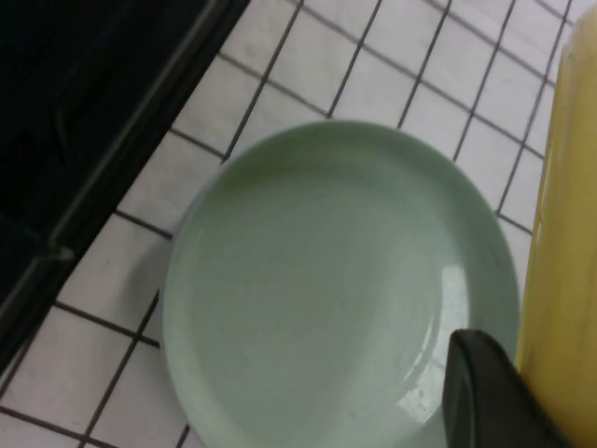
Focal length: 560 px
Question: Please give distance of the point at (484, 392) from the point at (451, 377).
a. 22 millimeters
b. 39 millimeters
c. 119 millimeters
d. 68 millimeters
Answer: a

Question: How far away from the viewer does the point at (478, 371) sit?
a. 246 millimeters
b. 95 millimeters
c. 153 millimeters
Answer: b

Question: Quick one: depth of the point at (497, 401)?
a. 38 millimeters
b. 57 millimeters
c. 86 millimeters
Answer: c

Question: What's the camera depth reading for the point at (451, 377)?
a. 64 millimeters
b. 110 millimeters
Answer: b

